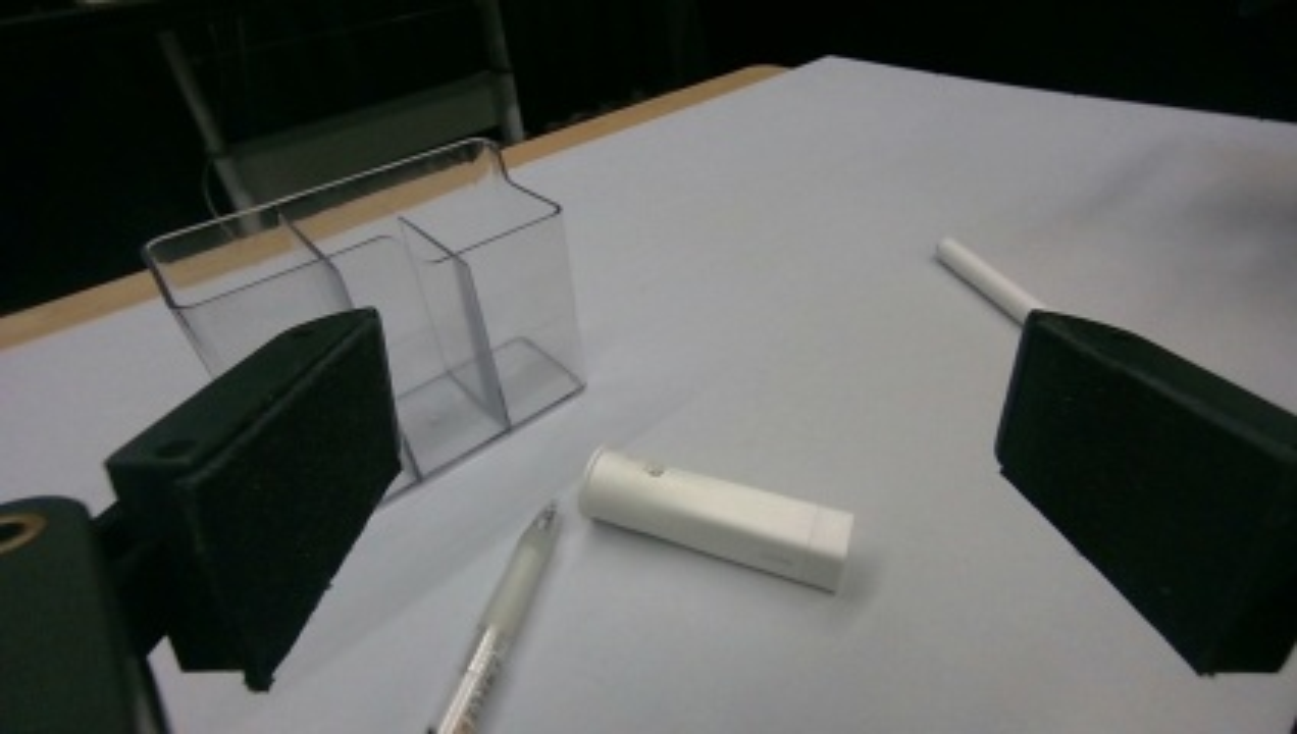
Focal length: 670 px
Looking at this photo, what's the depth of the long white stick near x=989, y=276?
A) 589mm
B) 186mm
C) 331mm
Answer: C
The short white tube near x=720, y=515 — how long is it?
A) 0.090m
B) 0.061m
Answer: A
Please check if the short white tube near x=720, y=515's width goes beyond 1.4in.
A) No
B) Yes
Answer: A
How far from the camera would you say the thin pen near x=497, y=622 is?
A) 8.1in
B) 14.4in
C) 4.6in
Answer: A
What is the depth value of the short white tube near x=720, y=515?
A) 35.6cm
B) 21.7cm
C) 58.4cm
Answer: B
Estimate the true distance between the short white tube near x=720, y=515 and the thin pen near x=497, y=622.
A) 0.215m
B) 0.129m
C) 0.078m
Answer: C
